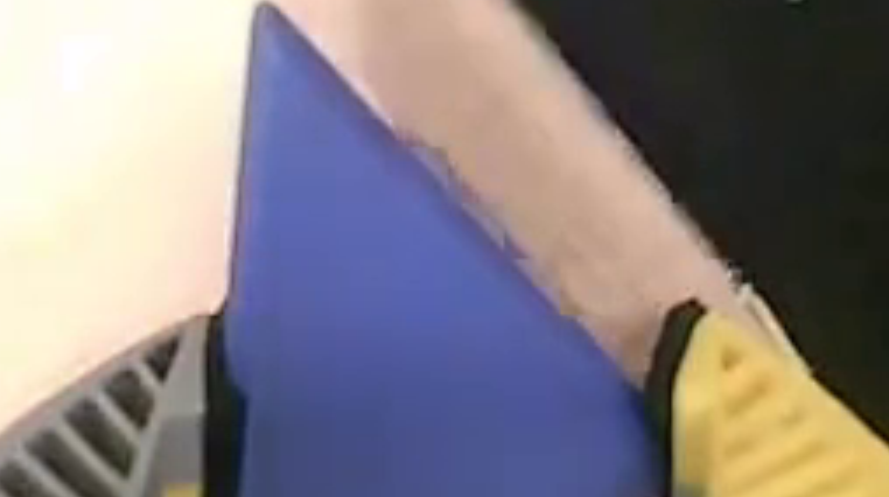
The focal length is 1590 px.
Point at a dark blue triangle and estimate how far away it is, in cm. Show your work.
Location: (383, 327)
Edge pixels: (237, 400), (646, 421)
Size in pixels = √((646 - 237)² + (421 - 400)²) = 410 px
True size ≈ 3.2 cm
Distance = focal length × true size / size in pixels = 1590 × 3.2 / 410 = 12.4 cm
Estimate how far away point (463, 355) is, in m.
0.123
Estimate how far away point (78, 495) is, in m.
0.106
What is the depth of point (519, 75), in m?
0.136
